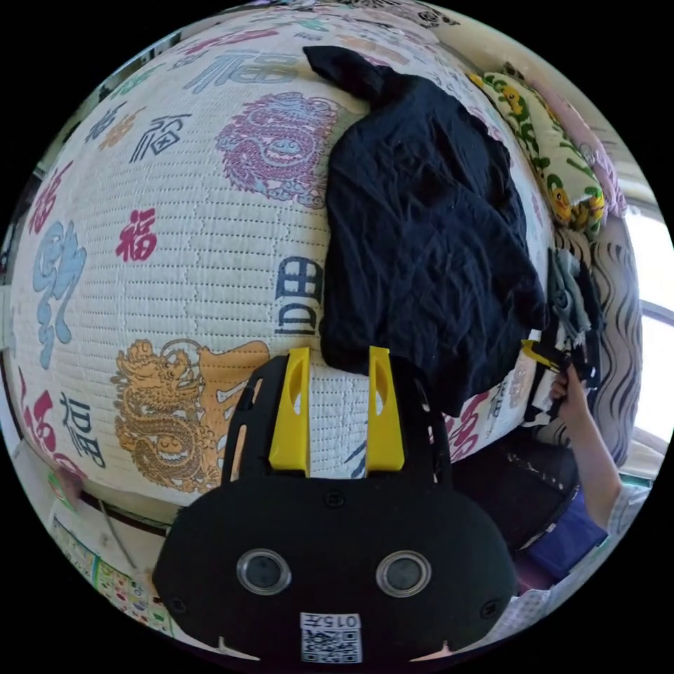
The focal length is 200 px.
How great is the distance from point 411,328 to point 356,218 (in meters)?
0.11

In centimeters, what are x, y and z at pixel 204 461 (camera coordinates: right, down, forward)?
(-12.3, 10.7, 13.4)

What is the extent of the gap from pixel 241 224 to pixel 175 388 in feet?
0.44

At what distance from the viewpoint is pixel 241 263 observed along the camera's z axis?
12.4cm

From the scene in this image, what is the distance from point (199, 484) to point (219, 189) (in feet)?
0.84

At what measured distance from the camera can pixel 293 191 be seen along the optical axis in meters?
0.12

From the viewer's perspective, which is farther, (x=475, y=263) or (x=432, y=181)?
(x=475, y=263)

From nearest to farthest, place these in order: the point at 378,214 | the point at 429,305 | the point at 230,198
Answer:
1. the point at 230,198
2. the point at 378,214
3. the point at 429,305

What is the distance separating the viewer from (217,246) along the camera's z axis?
11.4cm

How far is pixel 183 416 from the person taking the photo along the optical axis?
0.12 m

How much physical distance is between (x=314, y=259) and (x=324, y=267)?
0.01 metres

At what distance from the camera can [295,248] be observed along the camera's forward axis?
5.29 inches

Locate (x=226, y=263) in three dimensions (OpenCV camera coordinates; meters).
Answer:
(-0.081, -0.057, 0.120)

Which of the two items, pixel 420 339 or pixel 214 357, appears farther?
pixel 420 339

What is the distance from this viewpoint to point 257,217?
0.12 m

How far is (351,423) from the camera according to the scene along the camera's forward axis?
18.4 centimetres

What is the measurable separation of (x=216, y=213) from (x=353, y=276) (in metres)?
0.12

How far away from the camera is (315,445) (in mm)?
174

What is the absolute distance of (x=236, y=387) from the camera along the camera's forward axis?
0.14m

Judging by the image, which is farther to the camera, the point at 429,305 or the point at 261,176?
the point at 429,305

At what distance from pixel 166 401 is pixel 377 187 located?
252mm

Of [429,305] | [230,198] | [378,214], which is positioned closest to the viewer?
[230,198]

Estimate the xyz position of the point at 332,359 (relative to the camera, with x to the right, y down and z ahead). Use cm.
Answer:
(-0.6, 1.3, 15.7)
